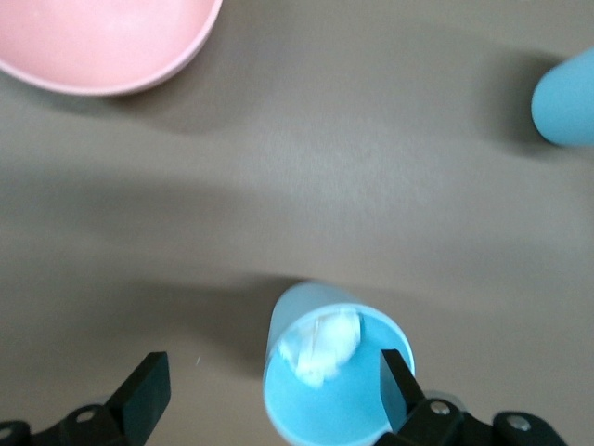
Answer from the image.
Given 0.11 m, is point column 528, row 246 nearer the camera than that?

no

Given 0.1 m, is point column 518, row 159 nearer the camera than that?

no

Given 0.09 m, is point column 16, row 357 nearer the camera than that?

no

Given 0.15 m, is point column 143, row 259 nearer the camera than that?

no

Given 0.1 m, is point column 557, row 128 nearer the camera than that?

no

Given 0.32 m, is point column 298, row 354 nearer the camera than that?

yes

